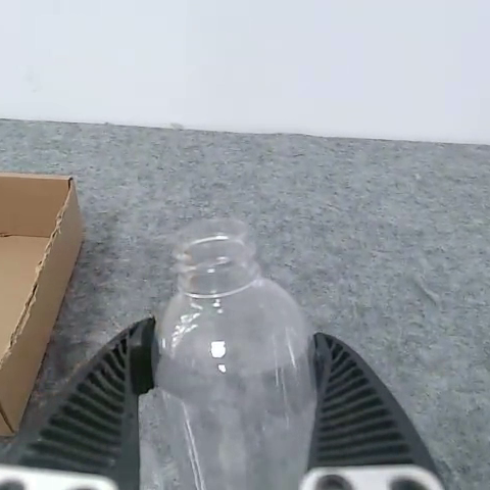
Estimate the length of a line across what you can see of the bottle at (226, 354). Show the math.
True size ≈ 4.0 cm
Endpoints: (159, 354), (312, 354)
Size in pixels = 312 - 159 = 153 px
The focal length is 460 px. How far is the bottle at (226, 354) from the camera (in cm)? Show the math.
Depth = focal length * true size / size in pixels = 460 * 4.0 / 153 = 12.0 cm
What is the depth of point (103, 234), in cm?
34.0
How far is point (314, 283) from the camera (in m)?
0.32
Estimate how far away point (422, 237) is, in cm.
36.6
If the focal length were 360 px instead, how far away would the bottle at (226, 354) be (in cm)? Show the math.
Depth = focal length * true size / size in pixels = 360 * 4.0 / 153 = 9.4 cm
